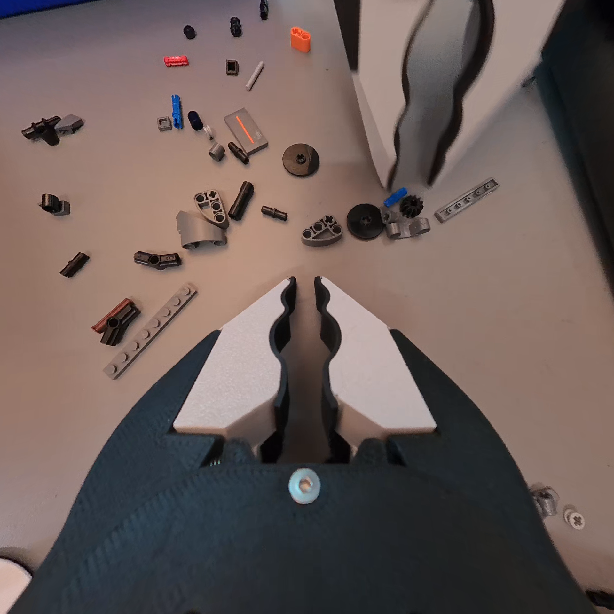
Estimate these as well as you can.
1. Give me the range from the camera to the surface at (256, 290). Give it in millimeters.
about 154 millimeters
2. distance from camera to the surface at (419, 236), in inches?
about 6.4 inches
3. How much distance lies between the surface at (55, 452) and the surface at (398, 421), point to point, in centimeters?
about 17.6 centimeters
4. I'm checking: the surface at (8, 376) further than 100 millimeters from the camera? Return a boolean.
true
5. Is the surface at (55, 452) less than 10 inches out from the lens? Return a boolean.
true
